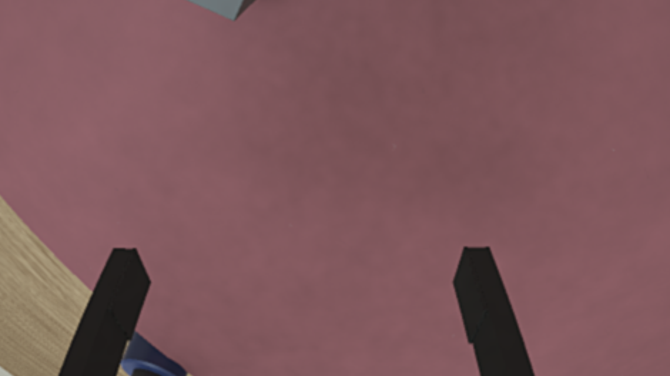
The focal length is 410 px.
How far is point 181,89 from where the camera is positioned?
0.216 m

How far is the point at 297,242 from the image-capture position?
289mm

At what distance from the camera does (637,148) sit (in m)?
0.213

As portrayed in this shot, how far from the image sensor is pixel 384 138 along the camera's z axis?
0.228m

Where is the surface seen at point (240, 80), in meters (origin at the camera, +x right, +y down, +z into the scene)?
(-0.051, -0.058, 0.211)

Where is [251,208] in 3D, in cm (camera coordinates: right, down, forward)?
(-5.6, 1.4, 27.1)

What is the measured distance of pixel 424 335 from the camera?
36.0 centimetres

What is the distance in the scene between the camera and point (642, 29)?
166 mm

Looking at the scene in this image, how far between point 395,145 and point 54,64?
0.711 feet

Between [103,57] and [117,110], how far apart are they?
0.036 metres

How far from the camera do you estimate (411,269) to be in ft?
0.982

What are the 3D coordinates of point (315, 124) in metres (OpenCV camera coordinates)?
(-0.011, -0.035, 0.226)

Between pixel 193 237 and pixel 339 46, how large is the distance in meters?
0.183

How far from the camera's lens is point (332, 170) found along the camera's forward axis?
0.805ft

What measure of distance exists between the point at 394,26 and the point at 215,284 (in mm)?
252

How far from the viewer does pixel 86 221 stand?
0.972ft
